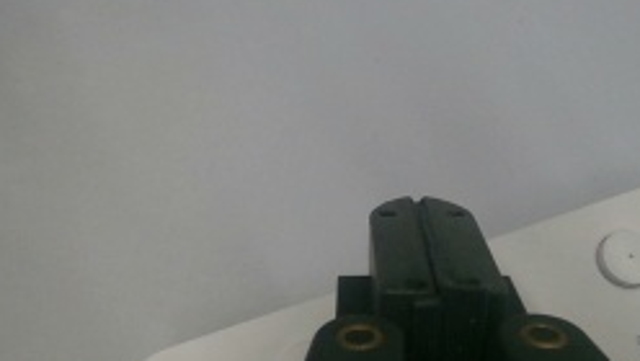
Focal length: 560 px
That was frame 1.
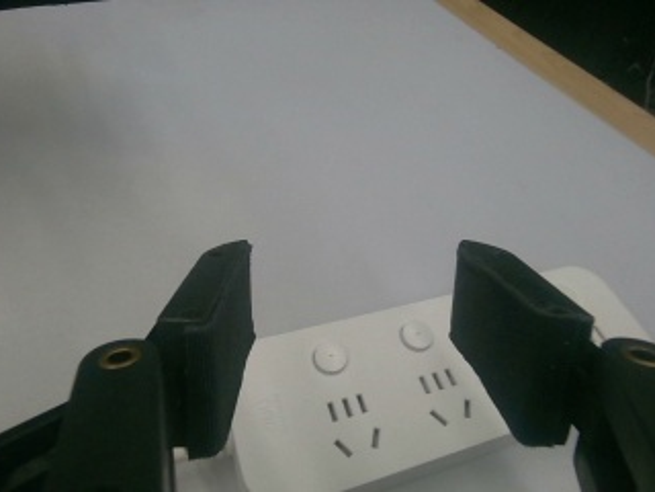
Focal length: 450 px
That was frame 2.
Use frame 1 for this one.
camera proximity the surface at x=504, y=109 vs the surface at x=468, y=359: The surface at x=468, y=359
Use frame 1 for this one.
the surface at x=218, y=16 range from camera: 21 cm
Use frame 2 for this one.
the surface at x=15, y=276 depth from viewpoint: 23 cm
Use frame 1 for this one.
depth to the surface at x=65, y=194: 19 cm
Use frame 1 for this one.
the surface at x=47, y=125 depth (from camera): 20 cm
